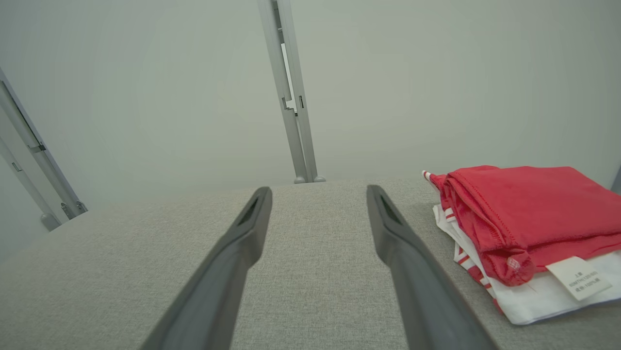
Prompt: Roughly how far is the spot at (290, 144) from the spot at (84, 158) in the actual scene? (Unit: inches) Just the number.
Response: 33.1

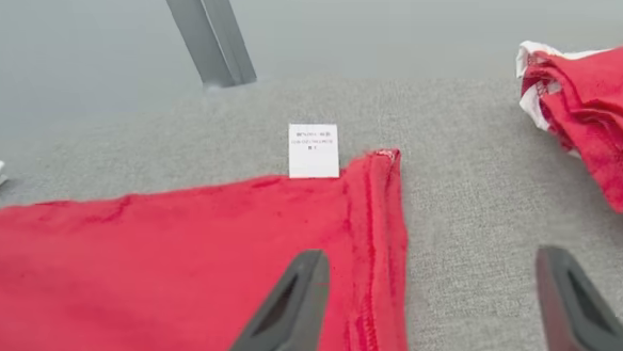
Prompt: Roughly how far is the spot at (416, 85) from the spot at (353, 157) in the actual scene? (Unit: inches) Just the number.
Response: 3.9

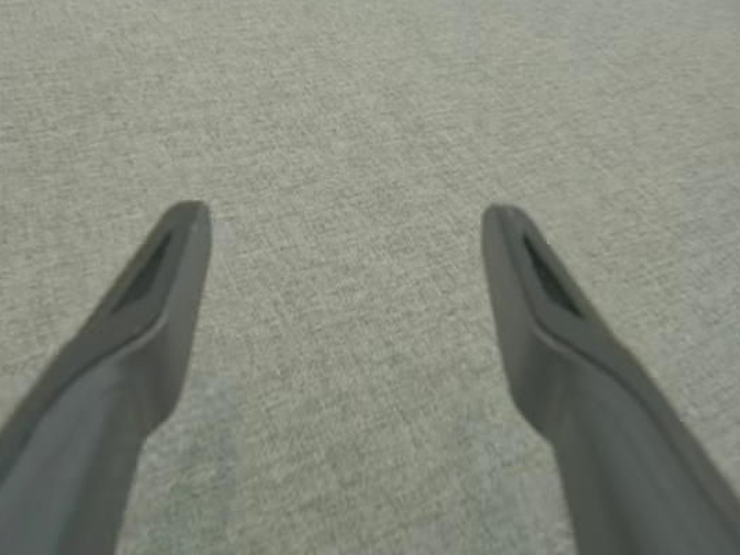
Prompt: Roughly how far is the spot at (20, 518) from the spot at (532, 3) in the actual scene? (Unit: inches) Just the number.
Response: 11.8

